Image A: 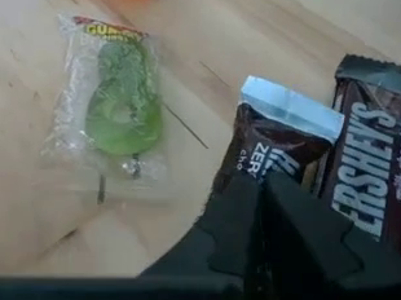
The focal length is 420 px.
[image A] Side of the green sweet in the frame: left.
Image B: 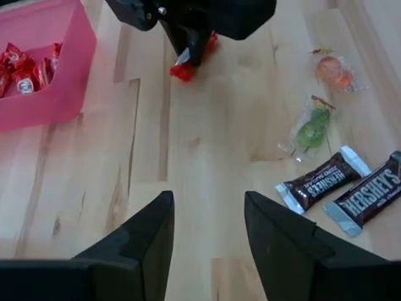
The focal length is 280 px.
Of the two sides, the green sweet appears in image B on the right.
